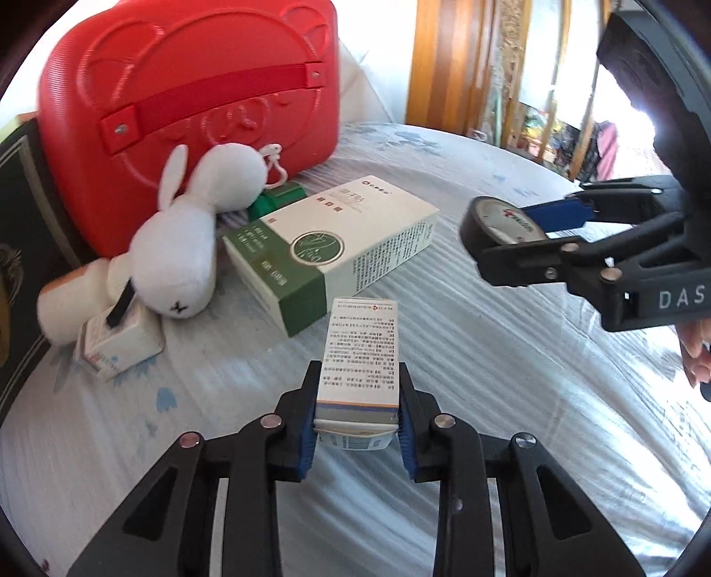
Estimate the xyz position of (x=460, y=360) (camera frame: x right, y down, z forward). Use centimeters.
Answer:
(6.1, 3.4, 14.5)

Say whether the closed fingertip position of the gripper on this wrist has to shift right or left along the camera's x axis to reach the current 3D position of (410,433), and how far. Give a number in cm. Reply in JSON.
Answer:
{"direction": "right", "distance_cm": 1.8}

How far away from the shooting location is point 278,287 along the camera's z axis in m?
0.133

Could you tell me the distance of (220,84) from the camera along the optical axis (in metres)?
0.146

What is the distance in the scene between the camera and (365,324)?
0.115 metres

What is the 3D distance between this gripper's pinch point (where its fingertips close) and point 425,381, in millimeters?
40

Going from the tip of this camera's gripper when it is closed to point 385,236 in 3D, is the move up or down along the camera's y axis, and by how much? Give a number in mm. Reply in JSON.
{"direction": "up", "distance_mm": 74}

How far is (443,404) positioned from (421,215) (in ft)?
0.414

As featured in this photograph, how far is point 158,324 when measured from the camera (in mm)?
147

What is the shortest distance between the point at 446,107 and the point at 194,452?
0.850 m

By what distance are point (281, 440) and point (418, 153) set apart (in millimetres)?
409

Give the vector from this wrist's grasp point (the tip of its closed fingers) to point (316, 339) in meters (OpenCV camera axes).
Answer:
(-0.021, -0.013, 0.021)

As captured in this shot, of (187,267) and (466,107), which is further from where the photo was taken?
(466,107)

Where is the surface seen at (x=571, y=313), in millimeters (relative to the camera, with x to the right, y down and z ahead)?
(175, 10, 169)

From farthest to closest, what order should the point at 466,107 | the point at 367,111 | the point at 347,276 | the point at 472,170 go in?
the point at 466,107 → the point at 367,111 → the point at 472,170 → the point at 347,276

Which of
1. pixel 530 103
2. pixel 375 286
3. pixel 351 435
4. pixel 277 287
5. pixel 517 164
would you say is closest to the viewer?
pixel 351 435

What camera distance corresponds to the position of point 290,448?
2.84 inches

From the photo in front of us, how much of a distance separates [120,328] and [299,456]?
0.142 m

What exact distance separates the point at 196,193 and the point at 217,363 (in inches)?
4.55

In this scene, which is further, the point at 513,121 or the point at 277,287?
the point at 513,121

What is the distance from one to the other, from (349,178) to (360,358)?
23.9cm

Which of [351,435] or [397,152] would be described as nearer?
[351,435]

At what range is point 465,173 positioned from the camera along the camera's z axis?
0.324 m

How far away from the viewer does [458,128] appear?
2.153 ft

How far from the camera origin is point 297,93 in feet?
0.687

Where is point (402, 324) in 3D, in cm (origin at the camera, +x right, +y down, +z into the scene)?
(2.8, 1.4, 16.1)

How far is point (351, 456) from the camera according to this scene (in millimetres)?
111
